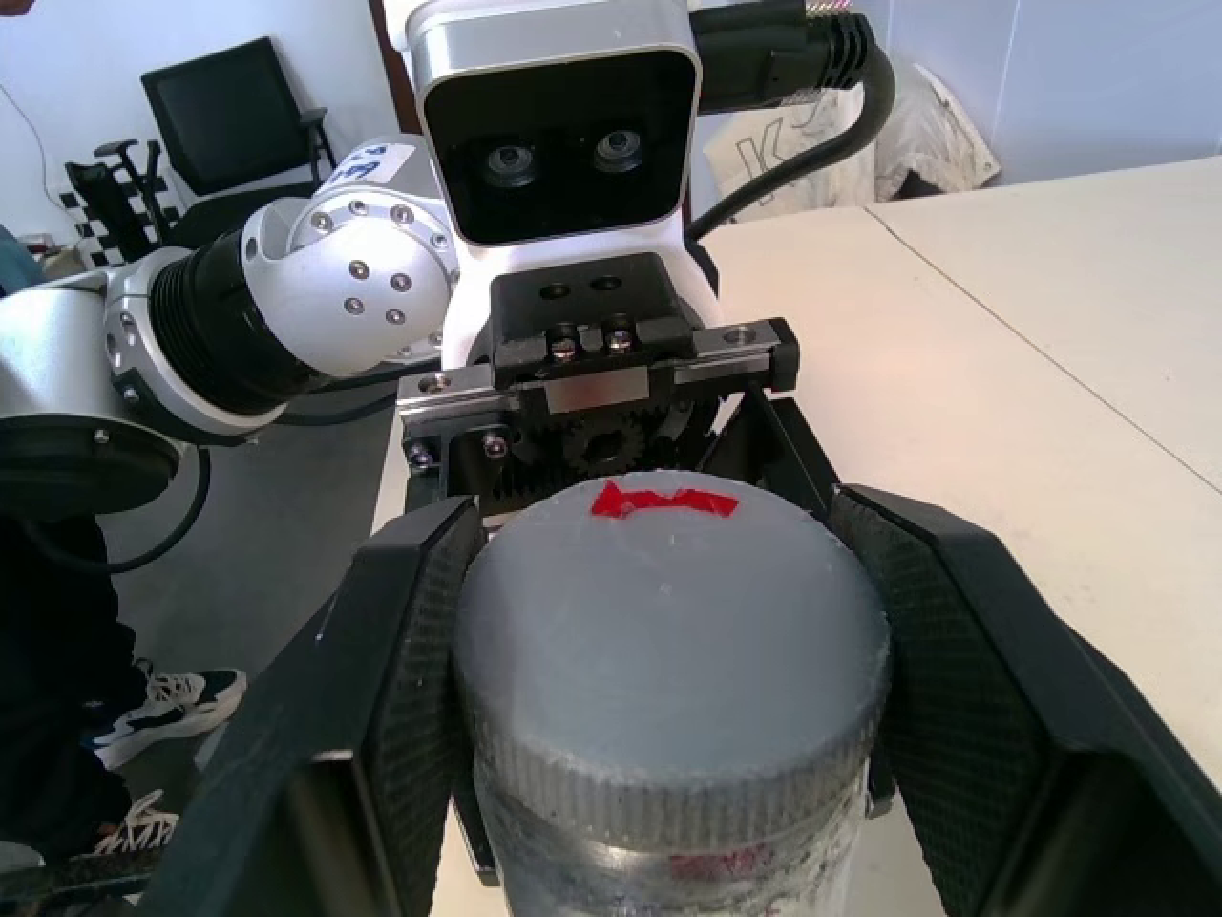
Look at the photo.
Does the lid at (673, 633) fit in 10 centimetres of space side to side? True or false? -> True
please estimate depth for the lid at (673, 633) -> The lid at (673, 633) sits about 0.076 metres away.
